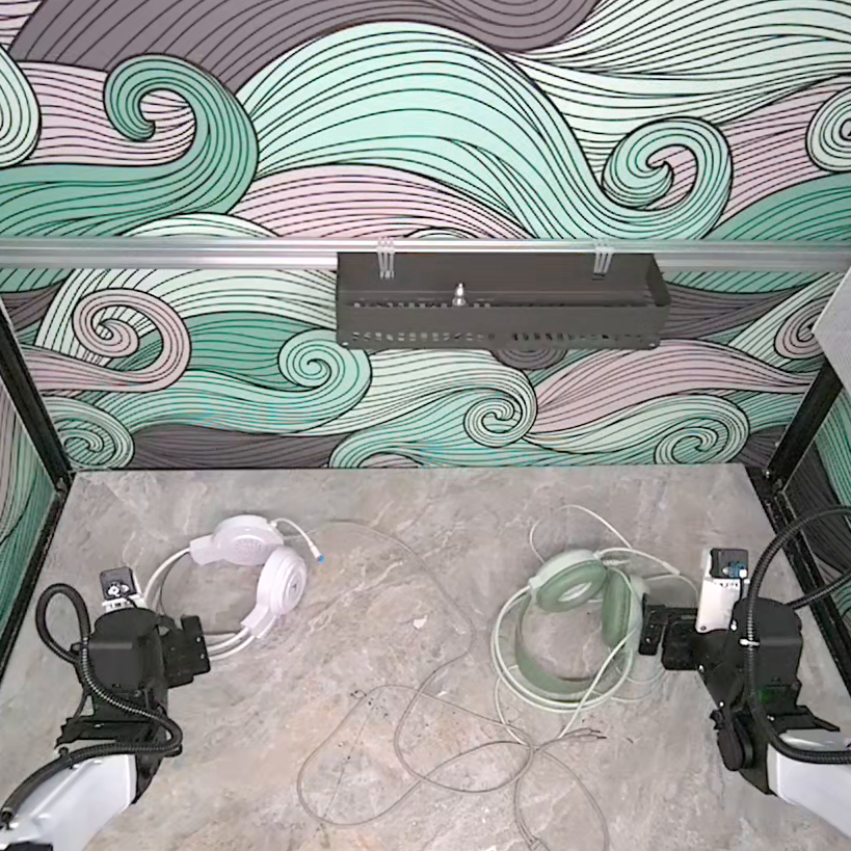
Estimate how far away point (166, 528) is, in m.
1.175
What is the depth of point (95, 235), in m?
0.981
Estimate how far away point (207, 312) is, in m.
1.067
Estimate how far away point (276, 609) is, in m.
1.014
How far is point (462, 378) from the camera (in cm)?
113.9
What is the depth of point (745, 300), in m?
1.062
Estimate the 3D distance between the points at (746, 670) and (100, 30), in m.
0.930
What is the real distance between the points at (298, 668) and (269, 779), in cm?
15.2
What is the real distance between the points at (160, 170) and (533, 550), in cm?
72.0
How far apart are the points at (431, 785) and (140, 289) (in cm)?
76.6
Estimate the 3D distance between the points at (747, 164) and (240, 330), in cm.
69.9
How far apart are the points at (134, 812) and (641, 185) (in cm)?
97.5
